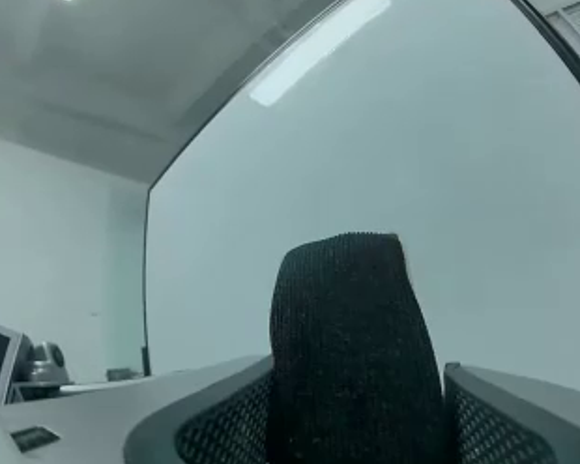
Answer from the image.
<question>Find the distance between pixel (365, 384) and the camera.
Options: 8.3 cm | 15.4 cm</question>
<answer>8.3 cm</answer>
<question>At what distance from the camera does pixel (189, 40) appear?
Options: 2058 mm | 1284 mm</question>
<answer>2058 mm</answer>
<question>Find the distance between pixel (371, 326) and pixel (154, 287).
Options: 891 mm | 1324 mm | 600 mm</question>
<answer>891 mm</answer>
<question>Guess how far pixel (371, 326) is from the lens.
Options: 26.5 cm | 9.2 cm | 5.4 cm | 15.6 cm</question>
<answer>9.2 cm</answer>
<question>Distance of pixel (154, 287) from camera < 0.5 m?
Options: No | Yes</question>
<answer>No</answer>
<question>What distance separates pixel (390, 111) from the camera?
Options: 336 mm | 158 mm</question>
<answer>336 mm</answer>
